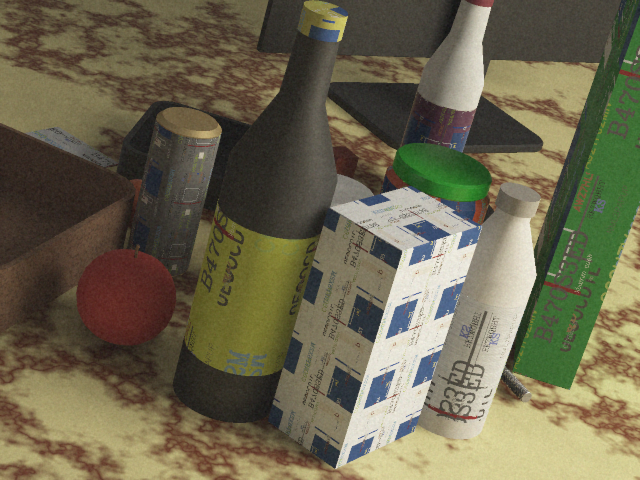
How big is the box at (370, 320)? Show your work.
True span ≈ 20.4 cm
Opposite edges: (324, 461), (415, 188)
Span in the image = √((415 − 324)² + (461 − 188)²) = 288 px
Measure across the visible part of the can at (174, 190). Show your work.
True span ≈ 5.2 cm
Opposite edges: (141, 183), (204, 198)
Span in the image = √((204 − 141)² + (198 − 183)²) = 65 px
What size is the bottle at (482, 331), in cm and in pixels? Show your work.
True span ≈ 19.8 cm
Opposite edges: (448, 437), (529, 188)
Span in the image = √((529 − 448)² + (437 − 188)²) = 262 px
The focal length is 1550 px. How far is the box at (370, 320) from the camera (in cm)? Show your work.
Distance from the camera = focal length × true span ÷ span in the image = 1550 × 20.4 ÷ 288 = 109.8 cm
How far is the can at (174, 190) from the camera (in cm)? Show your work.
Distance from the camera = focal length × true span ÷ span in the image = 1550 × 5.2 ÷ 65 = 124.0 cm
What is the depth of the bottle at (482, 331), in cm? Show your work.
Distance from the camera = focal length × true span ÷ span in the image = 1550 × 19.8 ÷ 262 = 117.1 cm
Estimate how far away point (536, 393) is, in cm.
126.0
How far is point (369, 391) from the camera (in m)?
1.07
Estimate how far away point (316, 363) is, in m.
1.08
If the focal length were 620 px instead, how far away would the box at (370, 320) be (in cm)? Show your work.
Distance from the camera = focal length × true span ÷ span in the image = 620 × 20.4 ÷ 288 = 43.9 cm
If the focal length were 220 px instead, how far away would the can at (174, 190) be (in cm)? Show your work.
Distance from the camera = focal length × true span ÷ span in the image = 220 × 5.2 ÷ 65 = 17.6 cm
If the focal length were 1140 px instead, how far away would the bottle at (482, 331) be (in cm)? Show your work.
Distance from the camera = focal length × true span ÷ span in the image = 1140 × 19.8 ÷ 262 = 86.2 cm
